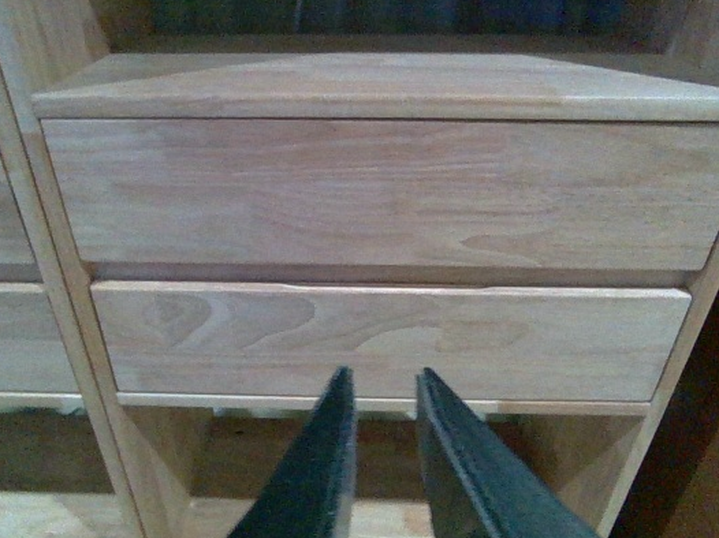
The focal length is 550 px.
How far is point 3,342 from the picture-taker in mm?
531

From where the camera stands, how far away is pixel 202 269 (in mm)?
493

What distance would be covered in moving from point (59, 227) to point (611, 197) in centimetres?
46.5

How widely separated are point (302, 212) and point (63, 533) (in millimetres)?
725

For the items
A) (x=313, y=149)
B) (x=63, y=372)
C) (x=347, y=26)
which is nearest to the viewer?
(x=313, y=149)

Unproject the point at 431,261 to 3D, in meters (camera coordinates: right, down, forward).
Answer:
(0.062, -0.007, 0.479)

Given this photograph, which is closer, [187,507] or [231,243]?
[231,243]

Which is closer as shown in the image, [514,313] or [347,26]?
[514,313]

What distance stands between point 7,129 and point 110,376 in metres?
0.268

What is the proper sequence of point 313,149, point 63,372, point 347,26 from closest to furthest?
point 313,149 < point 63,372 < point 347,26

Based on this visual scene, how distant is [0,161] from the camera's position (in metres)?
0.428

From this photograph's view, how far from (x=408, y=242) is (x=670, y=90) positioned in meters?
0.235

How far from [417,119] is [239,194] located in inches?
6.08

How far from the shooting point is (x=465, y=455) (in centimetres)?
7.5

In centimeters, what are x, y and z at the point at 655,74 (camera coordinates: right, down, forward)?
(25.5, -16.8, 47.6)

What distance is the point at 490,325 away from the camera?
0.519m

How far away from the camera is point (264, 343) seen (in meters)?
0.532

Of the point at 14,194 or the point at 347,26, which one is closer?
the point at 14,194

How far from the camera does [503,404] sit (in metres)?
0.575

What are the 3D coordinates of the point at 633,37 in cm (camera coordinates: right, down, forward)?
(30.3, -25.7, 60.9)

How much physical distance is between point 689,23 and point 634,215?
20.2 cm

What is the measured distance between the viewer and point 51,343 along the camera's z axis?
0.532 m

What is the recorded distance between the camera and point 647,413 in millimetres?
587
